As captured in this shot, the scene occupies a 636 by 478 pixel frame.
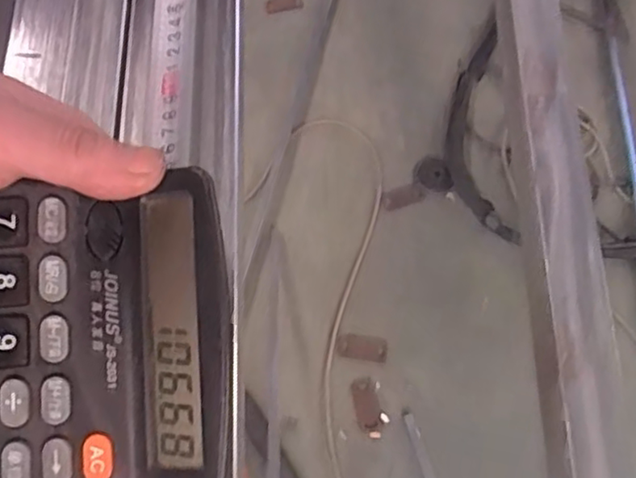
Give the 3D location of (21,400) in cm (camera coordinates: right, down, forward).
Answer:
(-10.5, 5.7, 22.8)

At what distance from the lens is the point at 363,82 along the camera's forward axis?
4.812 ft

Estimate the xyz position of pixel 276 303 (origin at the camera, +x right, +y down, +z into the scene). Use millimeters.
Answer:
(-80, 125, 1238)

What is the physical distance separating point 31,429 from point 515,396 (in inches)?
39.62

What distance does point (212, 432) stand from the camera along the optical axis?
0.732 ft

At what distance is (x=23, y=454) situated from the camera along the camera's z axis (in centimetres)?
22.6

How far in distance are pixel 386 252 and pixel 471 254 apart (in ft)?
0.54

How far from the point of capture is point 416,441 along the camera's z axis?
1.10 meters

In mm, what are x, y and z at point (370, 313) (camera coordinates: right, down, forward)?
(100, 141, 1217)

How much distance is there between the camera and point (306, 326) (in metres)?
1.22

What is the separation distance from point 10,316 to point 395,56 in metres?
1.40

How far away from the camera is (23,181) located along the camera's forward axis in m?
0.24

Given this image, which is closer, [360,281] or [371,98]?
[360,281]

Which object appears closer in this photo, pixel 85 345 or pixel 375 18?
pixel 85 345

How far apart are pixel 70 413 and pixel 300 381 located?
96.7 cm

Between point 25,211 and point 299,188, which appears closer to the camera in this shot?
point 25,211

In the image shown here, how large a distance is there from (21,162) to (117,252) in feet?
0.15

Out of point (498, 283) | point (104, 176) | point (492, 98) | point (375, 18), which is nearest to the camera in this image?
point (104, 176)

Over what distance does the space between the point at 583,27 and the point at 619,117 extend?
0.776 feet

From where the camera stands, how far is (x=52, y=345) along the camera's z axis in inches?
9.07

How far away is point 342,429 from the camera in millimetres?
1126

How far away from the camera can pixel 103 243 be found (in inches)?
9.36

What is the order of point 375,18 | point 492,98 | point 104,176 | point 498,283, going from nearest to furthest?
point 104,176 < point 498,283 < point 492,98 < point 375,18
